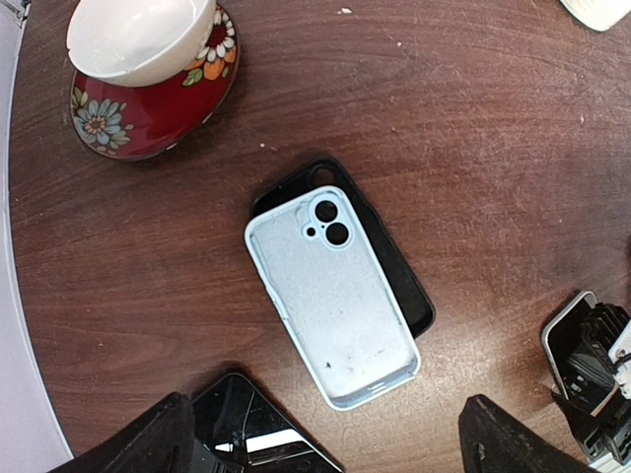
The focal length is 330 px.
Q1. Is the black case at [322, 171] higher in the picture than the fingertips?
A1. Yes

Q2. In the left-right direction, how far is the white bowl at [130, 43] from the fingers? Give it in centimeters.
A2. 16.2 centimeters left

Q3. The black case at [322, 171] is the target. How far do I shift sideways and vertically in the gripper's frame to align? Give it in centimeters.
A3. 0.4 centimeters left, 3.8 centimeters up

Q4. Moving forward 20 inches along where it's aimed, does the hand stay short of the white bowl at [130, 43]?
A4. No

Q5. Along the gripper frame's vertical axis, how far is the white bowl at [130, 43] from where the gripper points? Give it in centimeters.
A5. 15.4 centimeters up

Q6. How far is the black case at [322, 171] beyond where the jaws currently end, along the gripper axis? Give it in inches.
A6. 7.0 inches

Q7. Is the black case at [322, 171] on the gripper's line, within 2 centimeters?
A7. No

